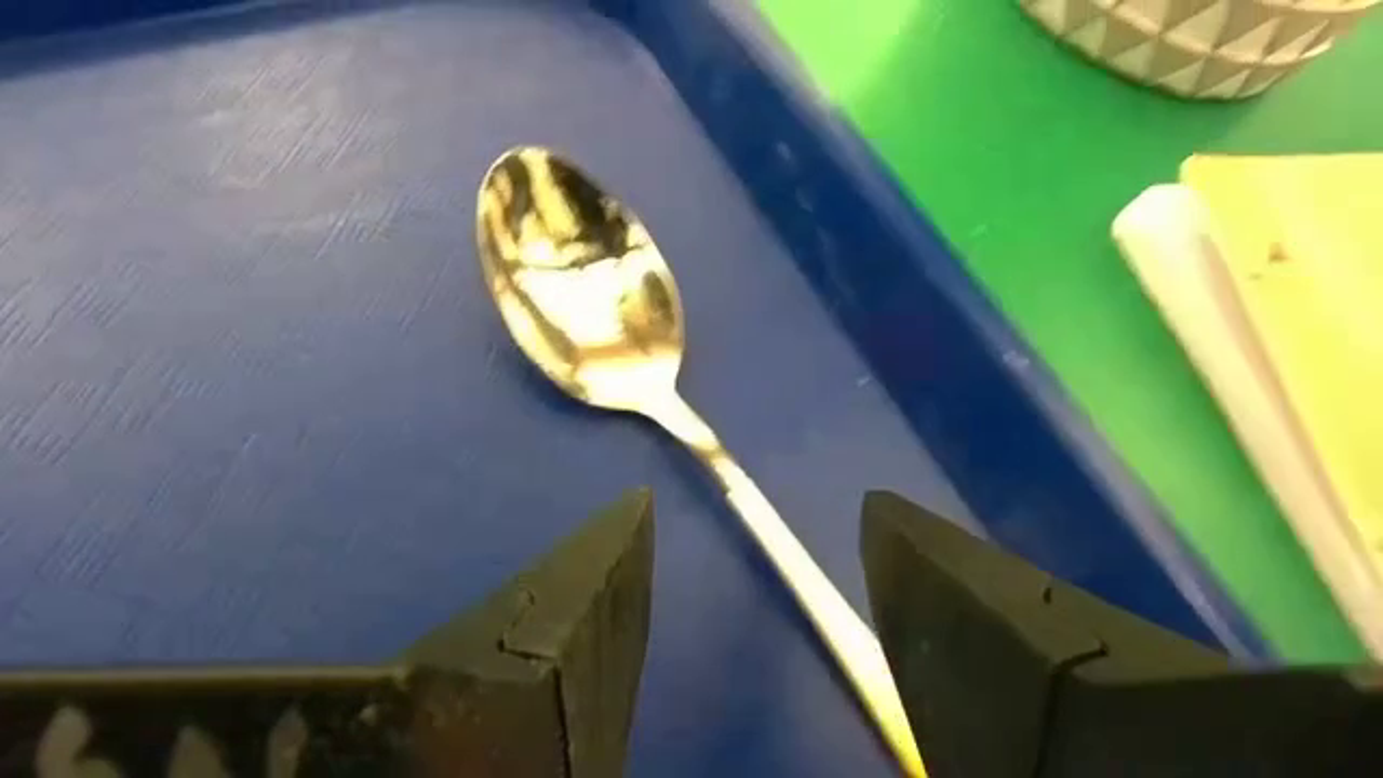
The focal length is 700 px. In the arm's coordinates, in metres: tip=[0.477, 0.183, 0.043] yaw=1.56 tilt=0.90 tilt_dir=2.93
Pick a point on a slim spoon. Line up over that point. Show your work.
Slim spoon: pixel (578, 277)
Going straight down, the gripper lands at: (707, 576)
Offset right in the image: about -0.032 m
Offset up in the image: about 0.060 m
Image right, in the arm's axes = (cos(yaw), sin(yaw)) = (cos(1.56), sin(1.56)) = (0.011, 1.000)
Image up, in the arm's axes = (-sin(yaw), cos(yaw)) = (-1.000, 0.011)
Move = offset right * image right + offset up * image up = -0.032 * (0.011, 1.000) + 0.060 * (-1.000, 0.011) = (-0.060, -0.031) m
New position = tip + move = (0.477, 0.183) + (-0.060, -0.031) = (0.417, 0.152) m
Distance to move = sqrt((-0.060)^2 + (-0.031)^2) = 0.068 m
Already lined up (within 0.02 m)? 0.068 >= 0.02, so no
